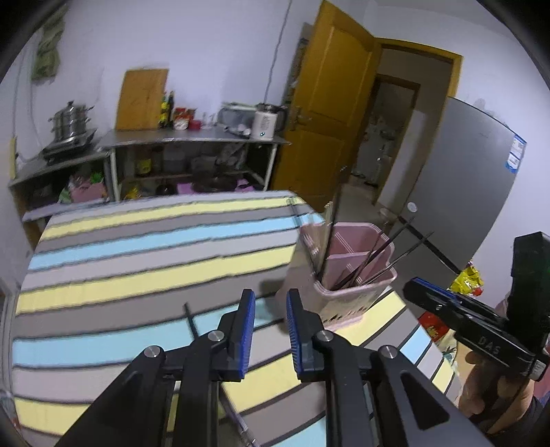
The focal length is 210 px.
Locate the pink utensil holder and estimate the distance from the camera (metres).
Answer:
[347,275], 0.277 metres

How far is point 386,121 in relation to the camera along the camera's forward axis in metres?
3.003

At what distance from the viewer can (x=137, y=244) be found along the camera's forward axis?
355mm

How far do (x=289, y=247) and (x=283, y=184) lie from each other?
1298 mm

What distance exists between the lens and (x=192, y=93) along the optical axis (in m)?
1.149

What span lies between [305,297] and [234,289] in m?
0.130

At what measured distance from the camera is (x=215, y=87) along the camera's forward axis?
1.206 m

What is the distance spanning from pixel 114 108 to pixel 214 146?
2.767ft

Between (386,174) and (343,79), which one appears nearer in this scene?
(343,79)

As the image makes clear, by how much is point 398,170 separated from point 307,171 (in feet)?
5.554

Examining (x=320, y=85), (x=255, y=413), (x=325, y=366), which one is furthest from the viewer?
(x=320, y=85)

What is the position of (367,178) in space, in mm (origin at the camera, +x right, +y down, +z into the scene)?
(1815, -1191, 3640)

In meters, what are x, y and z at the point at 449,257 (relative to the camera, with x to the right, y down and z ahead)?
(0.899, 0.086, 0.795)

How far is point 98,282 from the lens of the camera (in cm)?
26.1

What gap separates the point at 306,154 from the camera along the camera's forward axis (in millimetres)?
1598

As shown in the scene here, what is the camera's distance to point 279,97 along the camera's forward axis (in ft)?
4.922

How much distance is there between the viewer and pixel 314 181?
1858 millimetres

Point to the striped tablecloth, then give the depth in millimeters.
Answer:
[138, 275], 302 millimeters

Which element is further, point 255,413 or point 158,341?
point 158,341
